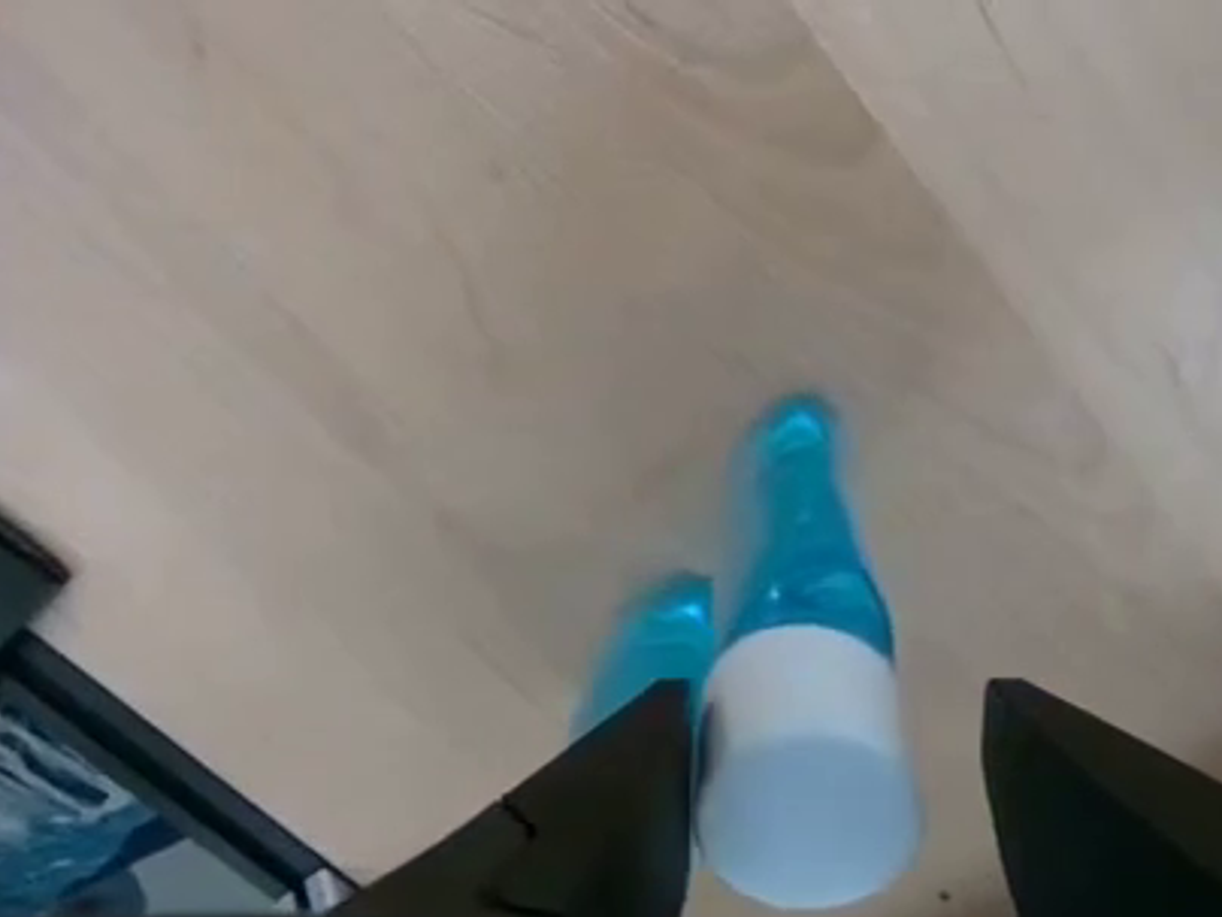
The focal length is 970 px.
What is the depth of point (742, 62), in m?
0.148
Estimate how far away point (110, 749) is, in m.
0.211
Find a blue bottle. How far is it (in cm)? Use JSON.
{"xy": [809, 800], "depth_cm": 9.7}
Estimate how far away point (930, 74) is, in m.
0.148
